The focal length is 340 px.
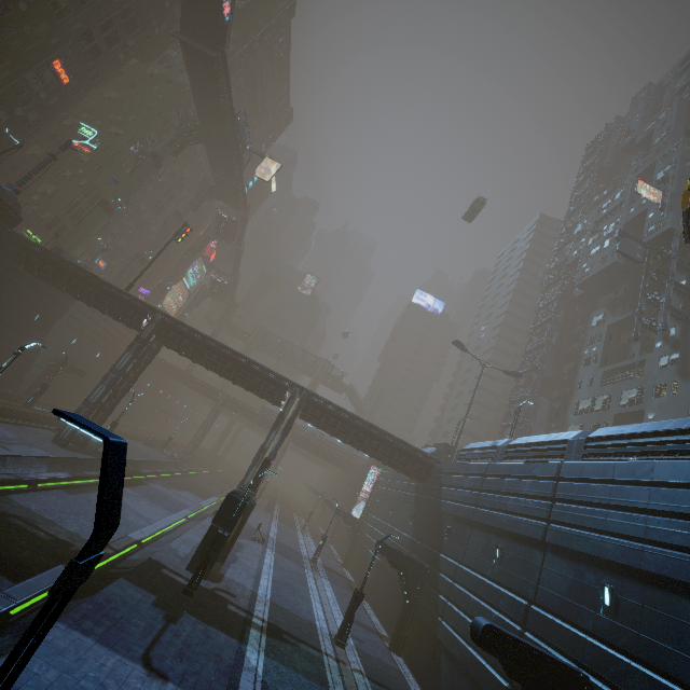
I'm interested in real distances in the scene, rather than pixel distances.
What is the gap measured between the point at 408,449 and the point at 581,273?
34.9 metres

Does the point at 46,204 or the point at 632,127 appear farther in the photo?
the point at 632,127

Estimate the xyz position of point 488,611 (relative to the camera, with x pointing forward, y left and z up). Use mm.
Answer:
(15445, -6444, -11946)

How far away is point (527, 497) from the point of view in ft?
56.0

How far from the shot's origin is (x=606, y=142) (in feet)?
206

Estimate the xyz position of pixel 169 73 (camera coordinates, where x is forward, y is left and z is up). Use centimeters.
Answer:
(5078, 2579, 3991)

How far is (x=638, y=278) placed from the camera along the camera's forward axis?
128 ft

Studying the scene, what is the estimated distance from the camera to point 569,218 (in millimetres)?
59875

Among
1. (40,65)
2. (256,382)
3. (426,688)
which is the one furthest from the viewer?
(40,65)

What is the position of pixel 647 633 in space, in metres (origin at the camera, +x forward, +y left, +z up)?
(9.84, -8.63, -8.23)

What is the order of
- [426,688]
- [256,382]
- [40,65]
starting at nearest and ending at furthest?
[426,688], [256,382], [40,65]

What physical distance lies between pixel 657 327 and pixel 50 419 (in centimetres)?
5554

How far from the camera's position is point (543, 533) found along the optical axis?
48.7 ft

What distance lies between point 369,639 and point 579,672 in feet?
43.8

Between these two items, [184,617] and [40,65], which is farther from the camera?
[40,65]

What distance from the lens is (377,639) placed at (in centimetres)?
2083

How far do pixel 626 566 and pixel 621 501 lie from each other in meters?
2.09

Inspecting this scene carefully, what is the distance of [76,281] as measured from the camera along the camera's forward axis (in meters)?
28.9

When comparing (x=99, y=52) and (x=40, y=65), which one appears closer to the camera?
(x=40, y=65)

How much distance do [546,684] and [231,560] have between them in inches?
671

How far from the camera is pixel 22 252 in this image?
2892cm

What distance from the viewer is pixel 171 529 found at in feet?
78.3

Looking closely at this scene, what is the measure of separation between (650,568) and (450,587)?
11.4 metres
